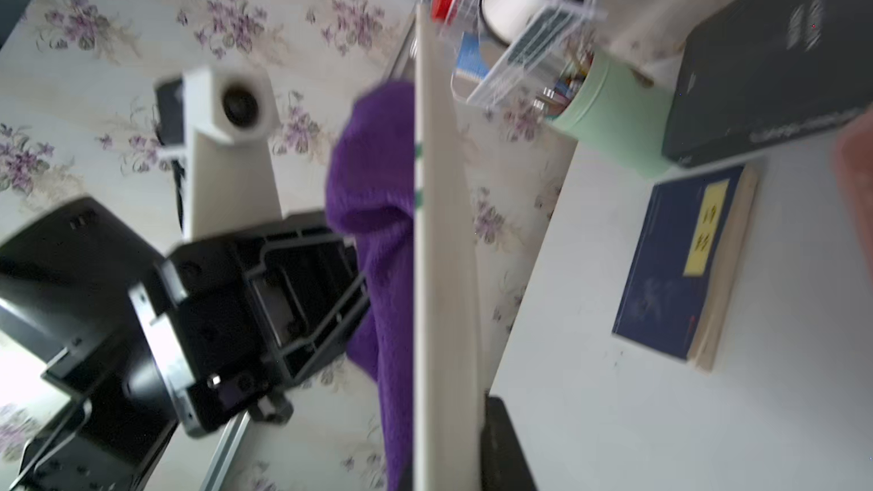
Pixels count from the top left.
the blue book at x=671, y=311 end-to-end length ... 7 inches
